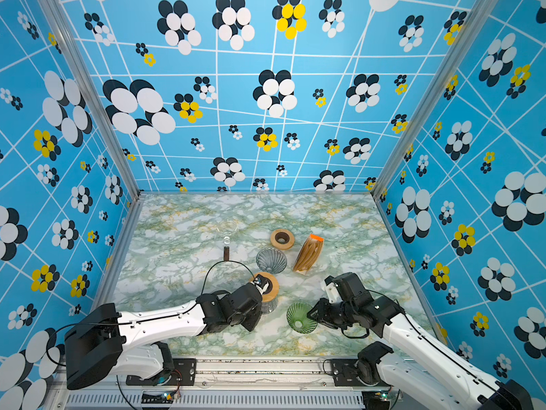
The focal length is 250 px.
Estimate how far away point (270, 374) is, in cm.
76.0
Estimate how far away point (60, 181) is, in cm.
76.6
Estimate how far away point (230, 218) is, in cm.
112.8
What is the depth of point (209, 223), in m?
1.120
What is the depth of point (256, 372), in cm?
76.7
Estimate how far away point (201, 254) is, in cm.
101.8
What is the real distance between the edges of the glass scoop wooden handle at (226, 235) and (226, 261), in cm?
10.0
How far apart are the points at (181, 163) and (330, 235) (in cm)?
73.3
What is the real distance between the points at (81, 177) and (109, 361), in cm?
67.5
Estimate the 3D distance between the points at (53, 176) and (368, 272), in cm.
111.1
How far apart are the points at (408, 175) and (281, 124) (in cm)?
56.4
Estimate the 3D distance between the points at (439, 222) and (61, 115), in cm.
129.3
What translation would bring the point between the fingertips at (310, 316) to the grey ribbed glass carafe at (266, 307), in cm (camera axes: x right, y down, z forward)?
-13.6, -1.8, 3.1
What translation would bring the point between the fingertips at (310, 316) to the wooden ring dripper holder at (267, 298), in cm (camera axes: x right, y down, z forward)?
-13.8, -6.4, -1.4
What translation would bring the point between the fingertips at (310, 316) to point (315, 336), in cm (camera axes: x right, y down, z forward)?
2.1, 7.0, 1.6
